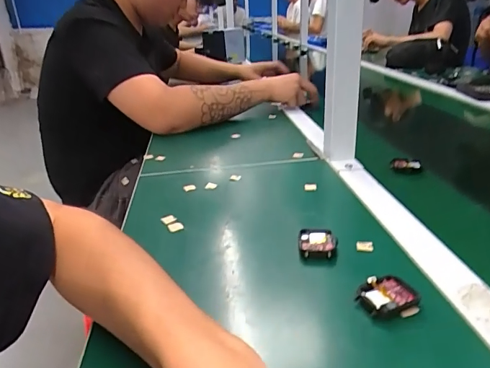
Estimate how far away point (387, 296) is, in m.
0.335
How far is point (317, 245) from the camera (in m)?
0.419
